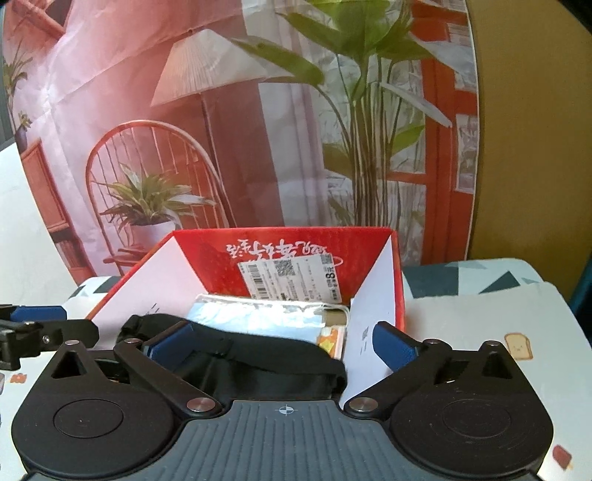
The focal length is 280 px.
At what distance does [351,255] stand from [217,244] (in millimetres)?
176

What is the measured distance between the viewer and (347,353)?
0.867ft

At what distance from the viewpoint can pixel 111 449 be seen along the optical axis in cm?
3.7

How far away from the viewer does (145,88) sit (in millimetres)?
423

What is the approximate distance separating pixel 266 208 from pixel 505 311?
46.9 cm

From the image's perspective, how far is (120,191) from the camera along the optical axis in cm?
57.5

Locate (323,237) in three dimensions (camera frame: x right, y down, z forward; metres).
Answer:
(0.045, -0.024, 0.313)

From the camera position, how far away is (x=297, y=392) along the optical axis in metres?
0.219

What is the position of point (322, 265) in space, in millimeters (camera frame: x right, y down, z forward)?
(47, 8, 331)

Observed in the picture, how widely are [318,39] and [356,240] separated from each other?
0.340 metres

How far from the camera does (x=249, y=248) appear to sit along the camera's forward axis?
1.157 ft

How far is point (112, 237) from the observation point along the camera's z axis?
0.666 metres

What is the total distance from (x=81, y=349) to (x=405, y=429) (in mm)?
97

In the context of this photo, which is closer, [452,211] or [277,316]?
[277,316]

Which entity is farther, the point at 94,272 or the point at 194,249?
the point at 94,272

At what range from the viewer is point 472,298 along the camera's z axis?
13.10 inches

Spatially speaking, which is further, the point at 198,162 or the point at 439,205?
the point at 198,162
